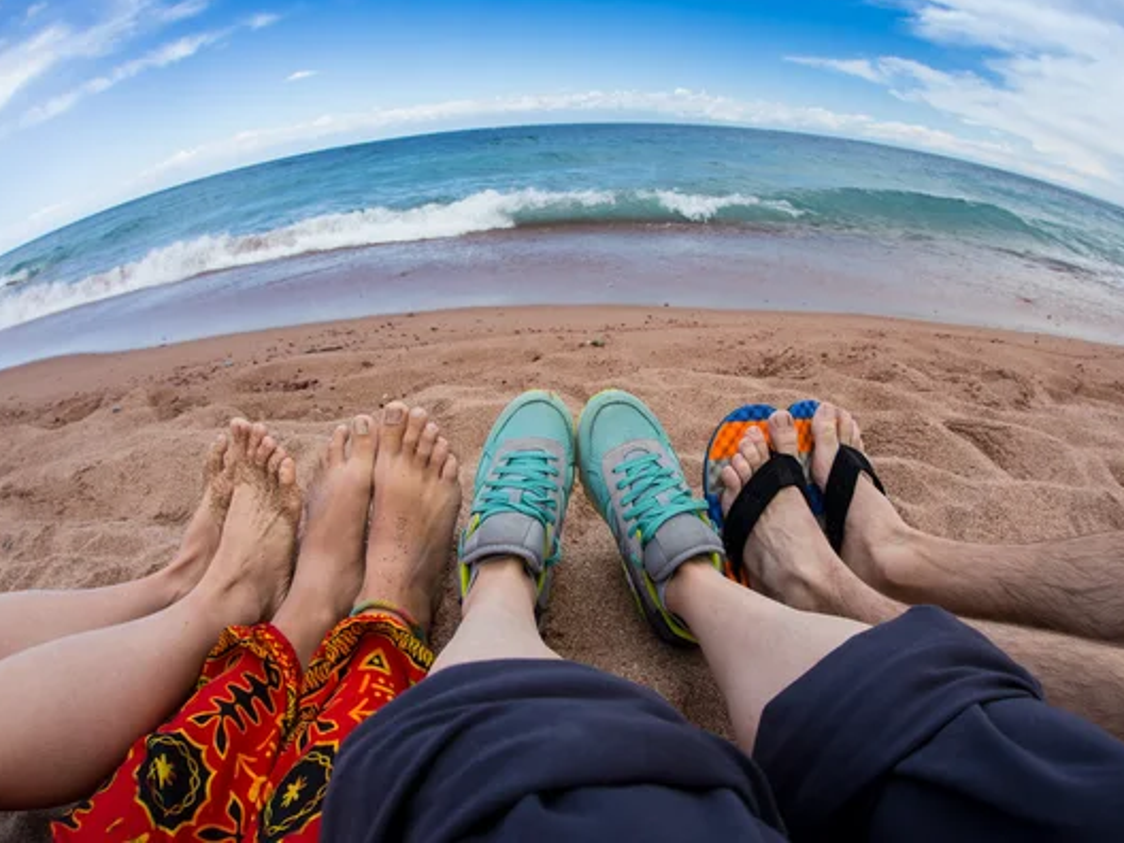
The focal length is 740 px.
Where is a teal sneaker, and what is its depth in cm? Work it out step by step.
Location: (643, 503)
Endpoints: (605, 392), (692, 643)
Apparent size = √((692 - 605)² + (643 - 392)²) = 266 px
Physical size ≈ 22.0 cm
Distance = focal length × physical size / apparent size = 740 × 22.0 / 266 = 61.2 cm
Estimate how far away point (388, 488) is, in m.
0.665
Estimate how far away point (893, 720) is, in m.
0.323
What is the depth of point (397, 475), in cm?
67.5
